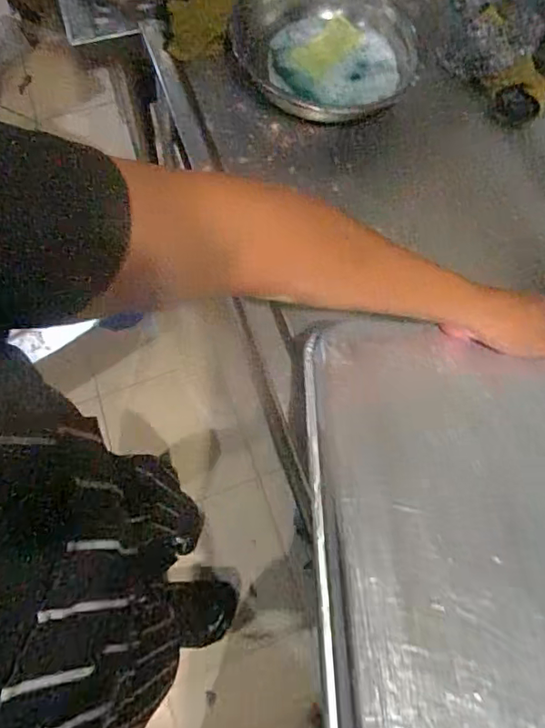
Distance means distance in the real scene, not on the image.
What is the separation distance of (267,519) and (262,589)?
132 millimetres

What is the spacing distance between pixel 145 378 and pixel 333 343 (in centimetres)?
94.8

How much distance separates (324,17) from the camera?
67.1 centimetres

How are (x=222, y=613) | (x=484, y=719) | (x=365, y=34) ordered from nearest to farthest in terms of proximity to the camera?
(x=484, y=719)
(x=365, y=34)
(x=222, y=613)

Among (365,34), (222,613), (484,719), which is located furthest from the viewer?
(222,613)

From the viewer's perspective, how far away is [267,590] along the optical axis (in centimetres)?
122.8

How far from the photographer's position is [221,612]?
47.99 inches

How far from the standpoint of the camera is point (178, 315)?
4.261ft

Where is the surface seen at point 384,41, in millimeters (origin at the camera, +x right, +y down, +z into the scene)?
(151, -438, 652)

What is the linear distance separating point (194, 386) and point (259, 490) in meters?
0.28

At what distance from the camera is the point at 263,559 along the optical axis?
4.105 ft

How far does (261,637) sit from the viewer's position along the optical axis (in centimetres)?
119.8

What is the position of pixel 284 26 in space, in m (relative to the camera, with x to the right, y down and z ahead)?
(0.016, -0.470, 0.662)

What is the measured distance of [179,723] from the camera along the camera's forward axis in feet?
3.85

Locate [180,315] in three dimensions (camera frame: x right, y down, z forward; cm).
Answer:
(-22.8, -13.3, 129.9)

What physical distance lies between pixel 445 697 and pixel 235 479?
995 mm

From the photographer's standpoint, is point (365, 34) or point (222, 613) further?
point (222, 613)

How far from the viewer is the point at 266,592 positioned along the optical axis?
122.8 centimetres

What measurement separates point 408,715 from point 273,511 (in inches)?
38.23

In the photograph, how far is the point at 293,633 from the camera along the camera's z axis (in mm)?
1191

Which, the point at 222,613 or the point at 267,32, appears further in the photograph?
the point at 222,613

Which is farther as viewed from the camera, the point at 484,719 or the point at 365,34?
the point at 365,34

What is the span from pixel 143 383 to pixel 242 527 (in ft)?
1.32
